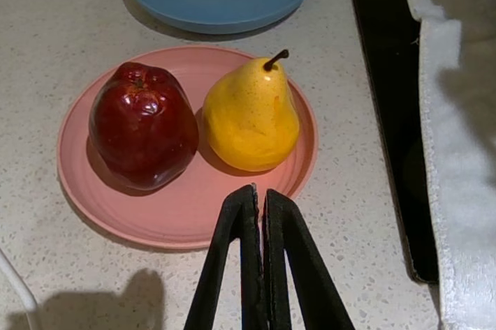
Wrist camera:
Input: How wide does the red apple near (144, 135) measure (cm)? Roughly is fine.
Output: 7 centimetres
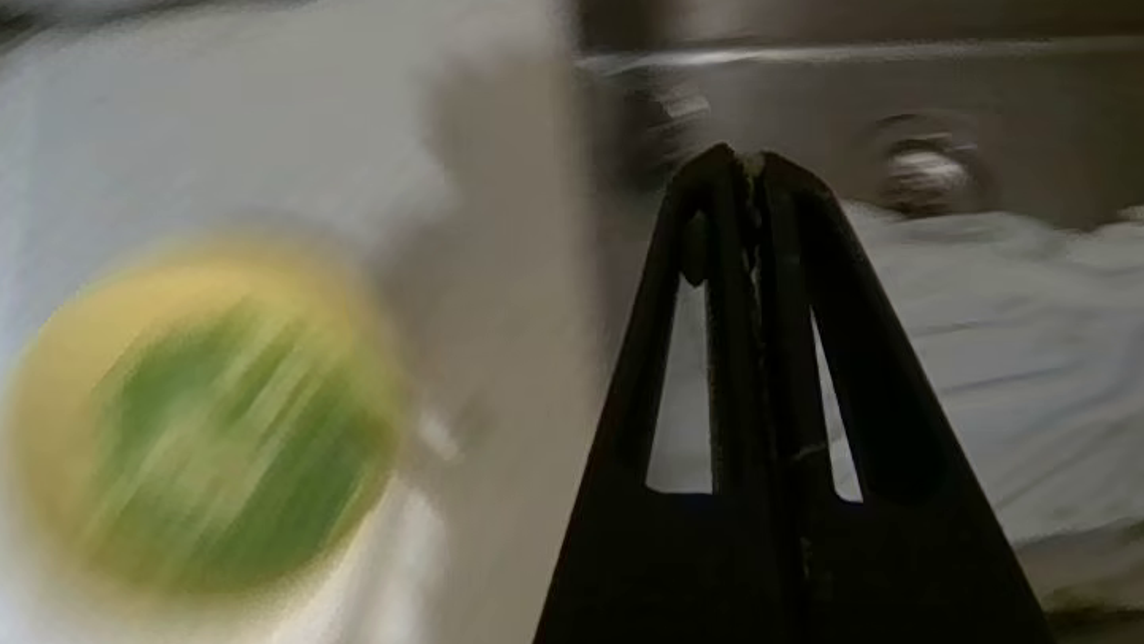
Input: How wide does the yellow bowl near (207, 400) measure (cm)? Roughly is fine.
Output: 12 centimetres
